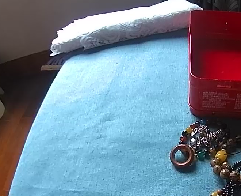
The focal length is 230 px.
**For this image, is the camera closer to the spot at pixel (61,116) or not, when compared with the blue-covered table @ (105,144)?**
No

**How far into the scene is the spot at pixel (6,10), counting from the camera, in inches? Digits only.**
49.5

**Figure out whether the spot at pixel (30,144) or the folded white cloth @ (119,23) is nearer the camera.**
spot at pixel (30,144)

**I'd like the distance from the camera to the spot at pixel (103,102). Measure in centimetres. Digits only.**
36.8

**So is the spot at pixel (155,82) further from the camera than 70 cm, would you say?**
No

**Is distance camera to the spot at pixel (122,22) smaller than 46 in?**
Yes

